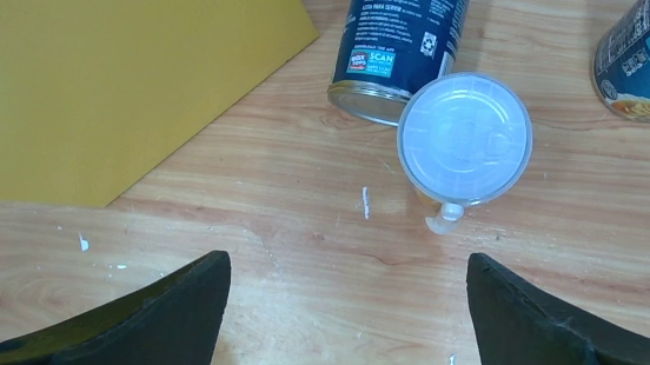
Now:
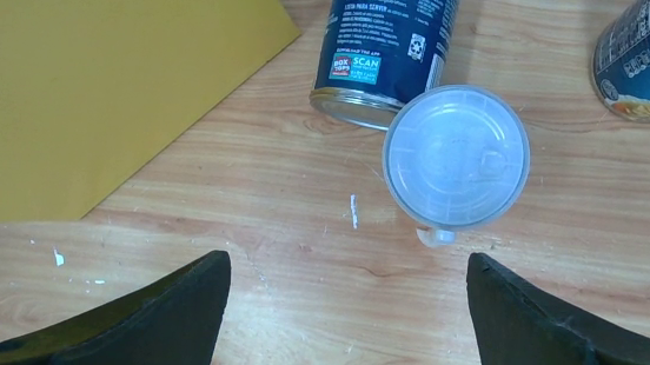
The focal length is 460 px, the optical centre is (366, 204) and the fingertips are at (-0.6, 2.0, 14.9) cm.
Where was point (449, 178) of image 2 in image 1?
[458, 157]
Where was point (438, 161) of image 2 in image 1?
[448, 141]
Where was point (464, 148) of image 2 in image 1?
[472, 130]
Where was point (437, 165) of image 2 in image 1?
[447, 144]
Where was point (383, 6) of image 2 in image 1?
[398, 6]
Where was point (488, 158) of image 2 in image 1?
[494, 139]
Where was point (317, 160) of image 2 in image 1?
[331, 154]
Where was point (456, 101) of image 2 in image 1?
[465, 88]
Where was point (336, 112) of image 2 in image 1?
[351, 107]
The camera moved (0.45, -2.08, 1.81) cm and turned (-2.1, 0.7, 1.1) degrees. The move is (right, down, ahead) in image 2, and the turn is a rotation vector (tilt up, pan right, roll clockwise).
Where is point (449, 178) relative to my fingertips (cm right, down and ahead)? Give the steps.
In image 1: (458, 157)
Lens distortion: small
With the camera's turn undone = (458, 157) rotated by (2.1, -0.7, -1.1) degrees = (451, 138)
Shift in y = 138 - 178 = -40 px
Pixels from centre = 138 - 204 = -66 px
Depth = (focal length × move down - pixels from centre × move ahead) / shift = (460 × (-2.08) - (-66) × 1.81) / (-40) = (-956.8 - (-119.46)) / (-40) = -837.34 / (-40) = 20.9 cm
Right of the camera = (x - centre x) × depth / focal length = (449 - 366) × 20.9 / 460 = 3.8 cm
Down from the camera = (y - centre y) × depth / focal length = (178 - 204) × 20.9 / 460 = -1.2 cm
Offset = (right, down, depth) - fingertips = (3.8, -1.2, 20.9) - (-0.6, 2.0, 14.9) = (4.4, -3.2, 6.0) cm
Between the fingers? no
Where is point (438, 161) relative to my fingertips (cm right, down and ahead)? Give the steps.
In image 1: (448, 141)
Lens distortion: small
With the camera's turn undone = (448, 141) rotated by (2.1, -0.7, -1.1) degrees = (441, 122)
Shift in y = 122 - 161 = -39 px
Pixels from centre = 122 - 204 = -82 px
Depth = (focal length × move down - pixels from centre × move ahead) / shift = (460 × (-2.08) - (-82) × 1.81) / (-39) = (-956.8 - (-148.42)) / (-39) = -808.38 / (-39) = 20.7 cm
Right of the camera = (x - centre x) × depth / focal length = (438 - 366) × 20.7 / 460 = 3.2 cm
Down from the camera = (y - centre y) × depth / focal length = (161 - 204) × 20.7 / 460 = -1.9 cm
Offset = (right, down, depth) - fingertips = (3.2, -1.9, 20.7) - (-0.6, 2.0, 14.9) = (3.8, -3.9, 5.8) cm
Between the fingers? no
